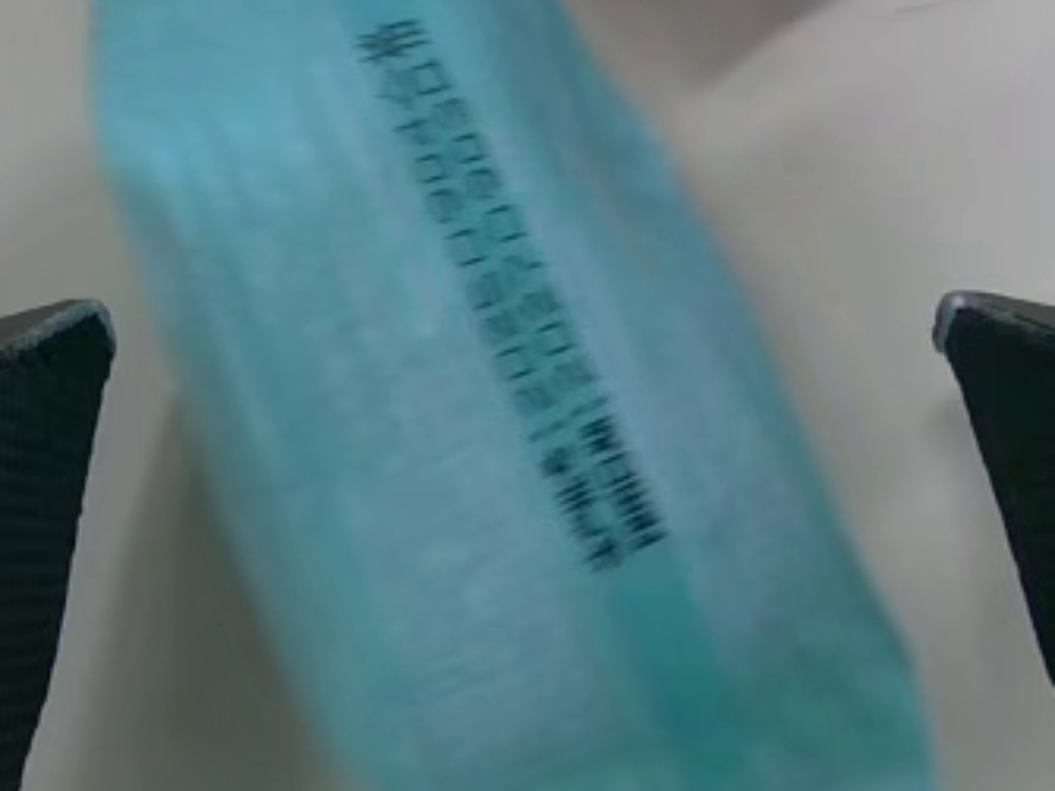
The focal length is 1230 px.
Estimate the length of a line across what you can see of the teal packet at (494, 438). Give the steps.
Actual span ≈ 4.7 cm
Edge pixels: (237, 555), (751, 322)
Apparent span = √((751 − 237)² + (555 − 322)²) = 564 px
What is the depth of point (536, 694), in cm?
9.0
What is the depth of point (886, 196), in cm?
12.9
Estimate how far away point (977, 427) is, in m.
0.097
